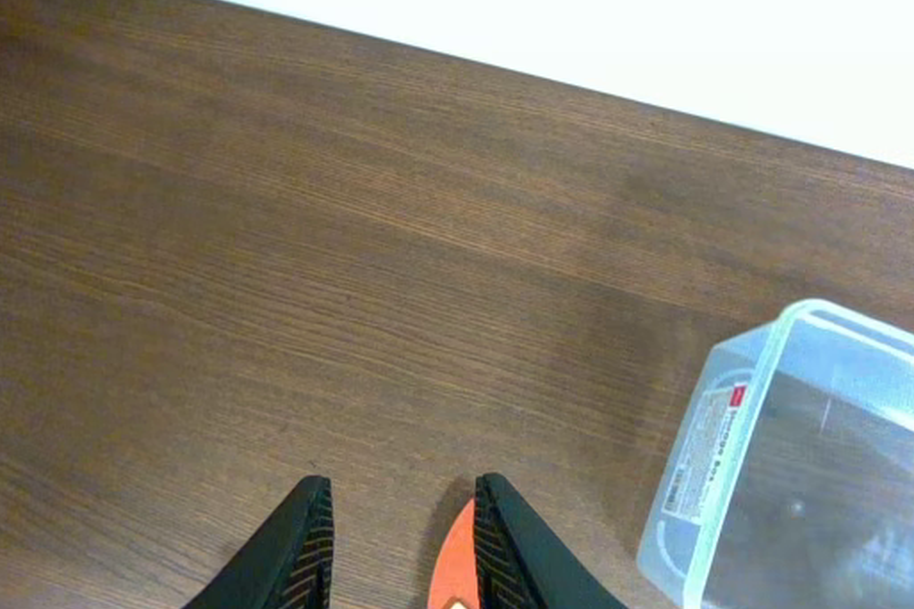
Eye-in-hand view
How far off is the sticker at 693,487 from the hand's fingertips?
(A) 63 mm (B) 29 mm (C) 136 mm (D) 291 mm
D
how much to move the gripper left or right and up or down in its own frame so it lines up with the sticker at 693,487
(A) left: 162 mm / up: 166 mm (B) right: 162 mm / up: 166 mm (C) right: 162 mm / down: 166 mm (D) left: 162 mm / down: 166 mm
C
